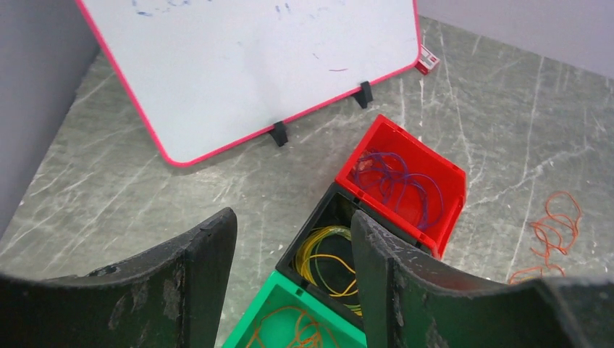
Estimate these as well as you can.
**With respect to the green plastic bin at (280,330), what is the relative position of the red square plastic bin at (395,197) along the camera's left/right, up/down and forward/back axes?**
16.3 cm to the right / 15.2 cm up / 9.2 cm forward

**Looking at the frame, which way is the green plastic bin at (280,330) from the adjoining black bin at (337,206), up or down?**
Down

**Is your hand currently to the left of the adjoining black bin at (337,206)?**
Yes

